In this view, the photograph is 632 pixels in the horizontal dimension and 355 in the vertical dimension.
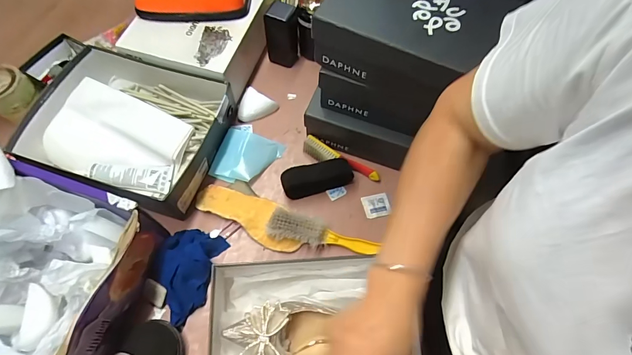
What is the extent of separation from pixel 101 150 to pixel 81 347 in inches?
13.59

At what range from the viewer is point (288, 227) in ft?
1.965

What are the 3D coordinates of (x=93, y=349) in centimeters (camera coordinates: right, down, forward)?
(-31.1, 24.1, 49.3)

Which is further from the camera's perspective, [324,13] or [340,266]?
[340,266]

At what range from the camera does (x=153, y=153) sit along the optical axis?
65.9 centimetres

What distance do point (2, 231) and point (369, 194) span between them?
0.549 metres

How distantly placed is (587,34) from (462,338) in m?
0.311

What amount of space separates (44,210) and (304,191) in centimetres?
40.7

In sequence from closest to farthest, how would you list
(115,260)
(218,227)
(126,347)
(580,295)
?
1. (580,295)
2. (115,260)
3. (126,347)
4. (218,227)

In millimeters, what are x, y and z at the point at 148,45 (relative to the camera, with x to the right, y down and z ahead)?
(-314, -247, 660)

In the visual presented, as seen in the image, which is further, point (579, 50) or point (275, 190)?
point (275, 190)

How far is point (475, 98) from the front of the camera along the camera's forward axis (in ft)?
0.996

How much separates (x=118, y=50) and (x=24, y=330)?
489 mm

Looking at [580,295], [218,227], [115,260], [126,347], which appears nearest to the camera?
[580,295]

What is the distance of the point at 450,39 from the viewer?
45.7 centimetres

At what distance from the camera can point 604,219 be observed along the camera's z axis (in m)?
0.195

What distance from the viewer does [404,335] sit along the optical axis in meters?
0.303

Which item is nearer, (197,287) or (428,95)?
(428,95)

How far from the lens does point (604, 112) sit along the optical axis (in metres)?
0.200

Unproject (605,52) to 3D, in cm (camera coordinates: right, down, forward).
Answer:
(15.7, -6.8, 19.1)

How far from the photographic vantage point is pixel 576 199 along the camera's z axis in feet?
0.688

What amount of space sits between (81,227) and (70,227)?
0.64 inches

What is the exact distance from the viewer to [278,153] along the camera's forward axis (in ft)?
2.298
